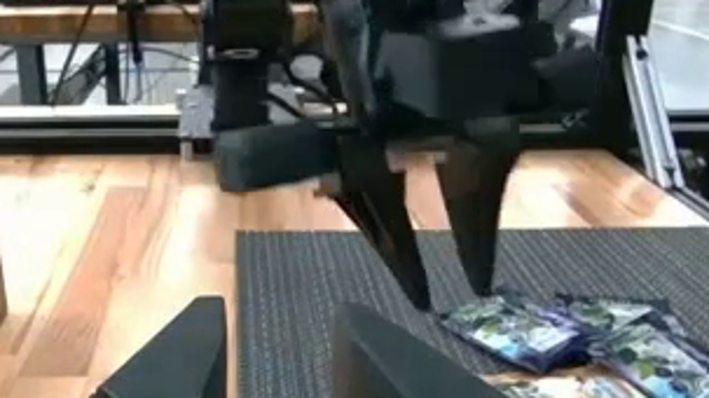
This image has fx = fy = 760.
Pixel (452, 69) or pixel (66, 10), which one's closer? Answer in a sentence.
I'd say pixel (452, 69).

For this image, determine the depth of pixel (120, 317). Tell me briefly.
About 45.5cm.

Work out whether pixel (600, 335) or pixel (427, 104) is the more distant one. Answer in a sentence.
Pixel (600, 335) is the farther one.

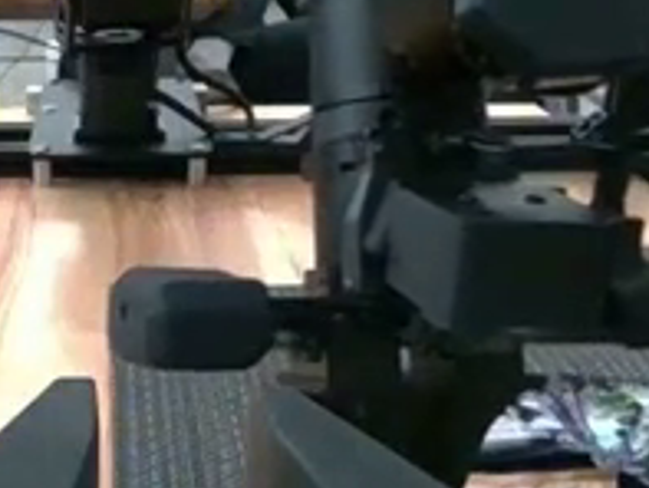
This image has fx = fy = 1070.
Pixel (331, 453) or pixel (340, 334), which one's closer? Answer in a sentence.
I'd say pixel (331, 453).

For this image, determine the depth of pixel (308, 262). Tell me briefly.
About 61.7cm.

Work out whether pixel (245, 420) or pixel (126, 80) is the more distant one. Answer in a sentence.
Pixel (126, 80) is the farther one.

